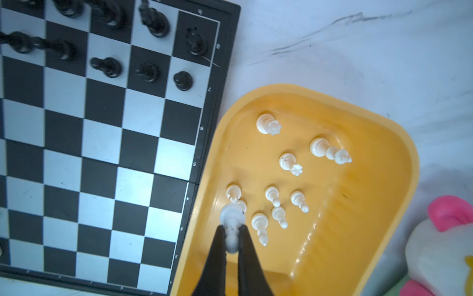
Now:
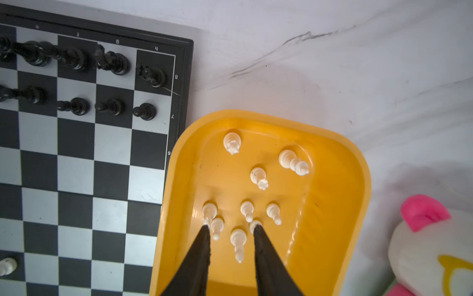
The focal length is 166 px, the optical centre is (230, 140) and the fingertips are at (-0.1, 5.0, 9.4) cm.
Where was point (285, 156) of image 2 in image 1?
[319, 144]
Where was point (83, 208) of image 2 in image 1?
[107, 177]
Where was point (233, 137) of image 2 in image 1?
[269, 118]
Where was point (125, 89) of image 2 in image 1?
[162, 54]
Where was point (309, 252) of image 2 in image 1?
[331, 243]
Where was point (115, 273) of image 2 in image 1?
[134, 244]
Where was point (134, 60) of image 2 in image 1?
[175, 22]
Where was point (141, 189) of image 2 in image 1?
[169, 163]
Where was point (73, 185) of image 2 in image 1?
[98, 152]
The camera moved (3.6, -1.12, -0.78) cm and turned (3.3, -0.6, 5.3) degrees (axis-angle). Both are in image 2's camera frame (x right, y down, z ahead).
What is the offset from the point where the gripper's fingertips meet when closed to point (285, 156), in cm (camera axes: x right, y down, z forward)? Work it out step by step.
In image 1: (319, 144)
Lens distortion: small
With the camera's turn undone = (319, 144) rotated by (-3.3, 0.6, -5.3) degrees = (322, 145)
Disparity in x = 322 - 285 = 37 px
Pixels from centre = 322 - 230 = 92 px
Depth = (focal length * move right - pixels from centre * move ahead) / disparity = (166 * 3.6 - 92 * (-0.78)) / 37 = (597.6 - (-71.76)) / 37 = 669.36 / 37 = 18.1 cm
Right of the camera = (x - centre x) * depth / focal length = (285 - 230) * 18.1 / 166 = 6.0 cm
Down from the camera = (y - centre y) * depth / focal length = (156 - 140) * 18.1 / 166 = 1.7 cm
From the fingertips = (right, down, depth) - fingertips = (6.0, 1.7, 18.1) - (-0.1, 5.0, 9.4) = (6.1, -3.3, 8.7) cm
Between the fingers? no
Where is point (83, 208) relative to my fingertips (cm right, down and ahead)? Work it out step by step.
In image 1: (107, 177)
Lens distortion: small
With the camera's turn undone = (107, 177) rotated by (-3.3, 0.6, -5.3) degrees = (112, 198)
Disparity in x = 112 - 83 = 29 px
Pixels from centre = 112 - 230 = -118 px
Depth = (focal length * move right - pixels from centre * move ahead) / disparity = (166 * 3.6 - (-118) * (-0.78)) / 29 = (597.6 - 92.04) / 29 = 505.56 / 29 = 17.4 cm
Right of the camera ~ -15.4 cm
Down from the camera ~ 6.7 cm
From the fingertips = (right, down, depth) - fingertips = (-15.4, 6.7, 17.4) - (-0.1, 5.0, 9.4) = (-15.3, 1.7, 8.0) cm
Between the fingers? no
